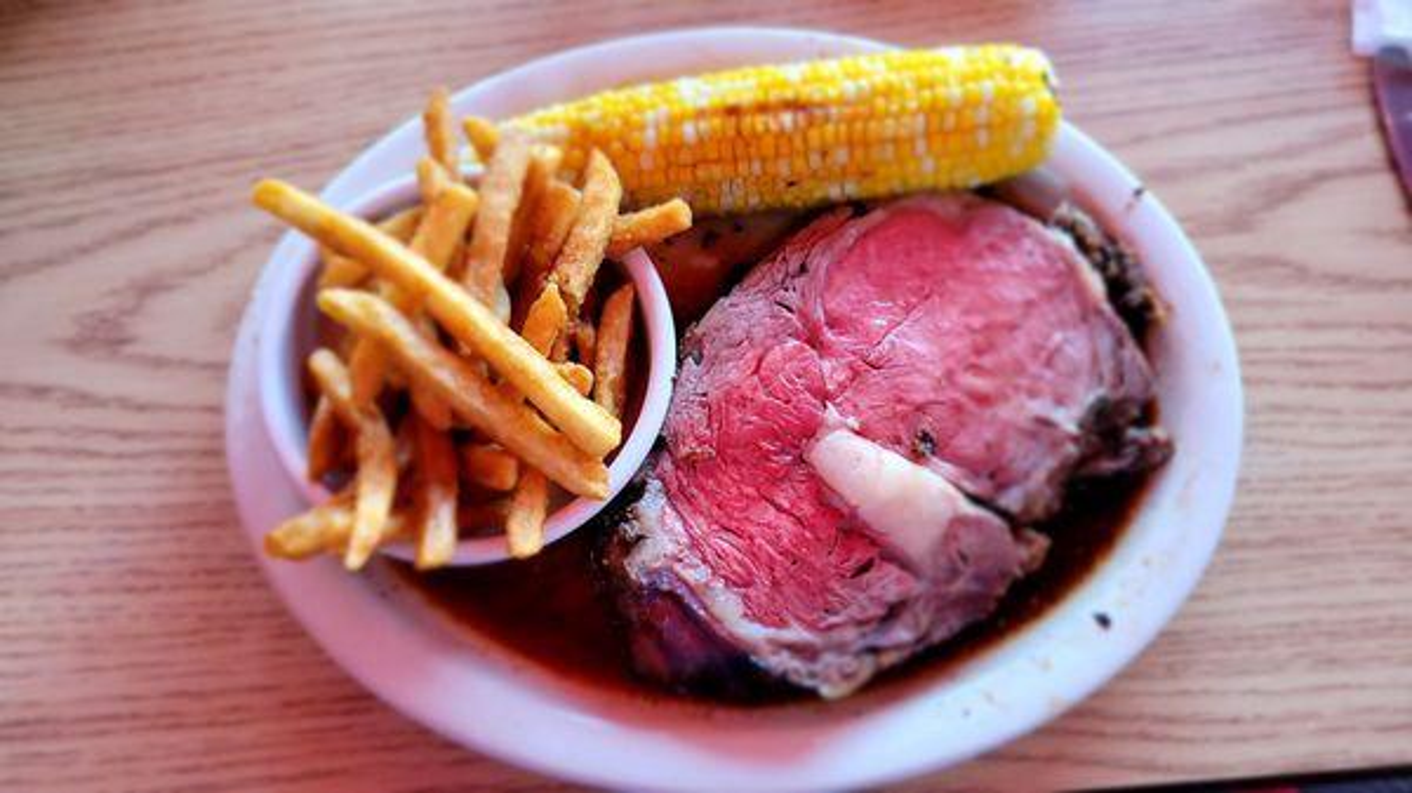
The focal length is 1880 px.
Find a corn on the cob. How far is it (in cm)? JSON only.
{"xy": [820, 130], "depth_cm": 55.3}
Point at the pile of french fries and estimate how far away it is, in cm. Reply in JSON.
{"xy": [467, 349], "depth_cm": 50.5}
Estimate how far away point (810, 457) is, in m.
0.536
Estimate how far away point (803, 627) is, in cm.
52.5
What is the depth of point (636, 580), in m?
0.522
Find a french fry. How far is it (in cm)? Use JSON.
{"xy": [453, 316], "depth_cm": 48.8}
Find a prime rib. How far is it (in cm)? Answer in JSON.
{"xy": [874, 443], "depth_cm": 53.3}
